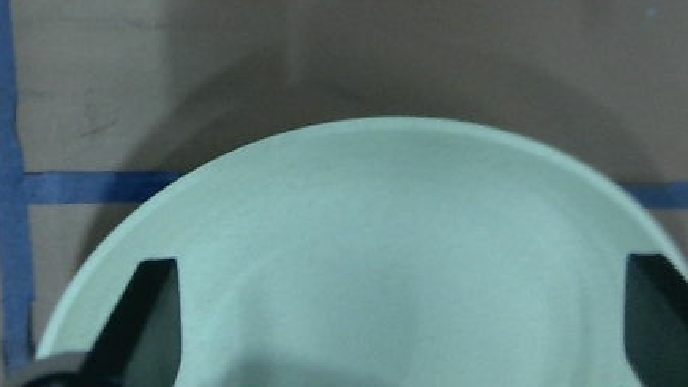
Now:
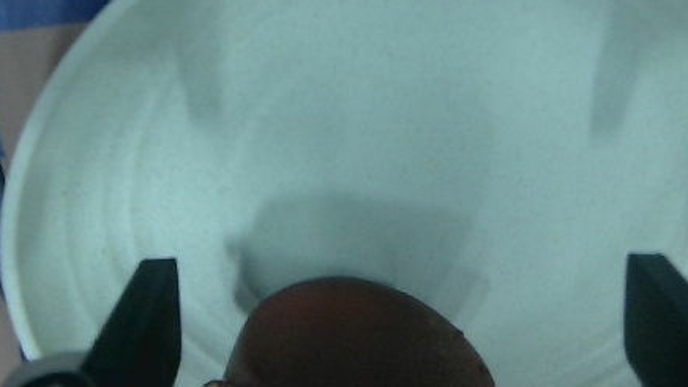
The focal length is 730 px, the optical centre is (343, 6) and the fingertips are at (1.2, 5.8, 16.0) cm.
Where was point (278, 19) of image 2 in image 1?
[259, 215]
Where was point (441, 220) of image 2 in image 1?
[371, 384]
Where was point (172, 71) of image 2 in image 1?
[176, 248]
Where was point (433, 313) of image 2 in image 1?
out of view
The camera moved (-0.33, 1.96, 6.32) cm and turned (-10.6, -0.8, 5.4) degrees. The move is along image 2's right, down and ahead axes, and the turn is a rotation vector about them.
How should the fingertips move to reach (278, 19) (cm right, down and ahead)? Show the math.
Match in image 1: (259, 215)
Lens distortion: small
With the camera's turn undone = (259, 215) rotated by (10.6, 0.8, -5.4) degrees = (285, 81)
Disparity in y = 81 − 19 = 62 px
Pixels from centre = 81 − 6 = 75 px
Depth = (focal length × move down − pixels from centre × move ahead) / disparity = (730 × 1.96 − 75 × 6.32) / 62 = (1430.8 − 474) / 62 = 956.8 / 62 = 15.4 cm
Right of the camera = (x − centre x) × depth / focal length = (278 − 343) × 15.4 / 730 = -1.4 cm
Down from the camera = (y − centre y) × depth / focal length = (19 − 6) × 15.4 / 730 = 0.3 cm
Offset = (right, down, depth) − fingertips = (-1.4, 0.3, 15.4) − (1.2, 5.8, 16.0) = (-2.6, -5.5, -0.6) cm
Between the fingers? no
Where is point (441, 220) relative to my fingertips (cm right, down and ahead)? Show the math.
Match in image 1: (371, 384)
Lens distortion: small
With the camera's turn undone = (371, 384) rotated by (10.6, 0.8, -5.4) degrees = (406, 222)
Disparity in x = 406 − 441 = -35 px
Pixels from centre = 406 − 343 = 63 px
Depth = (focal length × move right − pixels from centre × move ahead) / disparity = (730 × (-0.33) − 63 × 6.32) / (-35) = (-240.9 − 398.16) / (-35) = -639.06 / (-35) = 18.3 cm
Right of the camera = (x − centre x) × depth / focal length = (441 − 343) × 18.3 / 730 = 2.5 cm
Down from the camera = (y − centre y) × depth / focal length = (220 − 6) × 18.3 / 730 = 5.4 cm
Offset = (right, down, depth) − fingertips = (2.5, 5.4, 18.3) − (1.2, 5.8, 16.0) = (1.3, -0.4, 2.3) cm
Between the fingers? no
